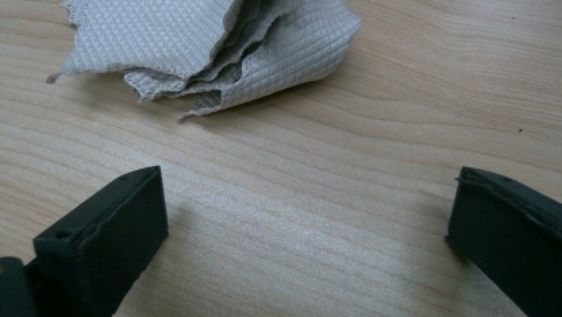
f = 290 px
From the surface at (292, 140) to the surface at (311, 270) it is 4.6 centimeters.
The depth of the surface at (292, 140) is 11.0 centimeters.
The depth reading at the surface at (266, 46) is 10.1 centimeters.
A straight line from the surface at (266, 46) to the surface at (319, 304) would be 8.4 centimeters long.
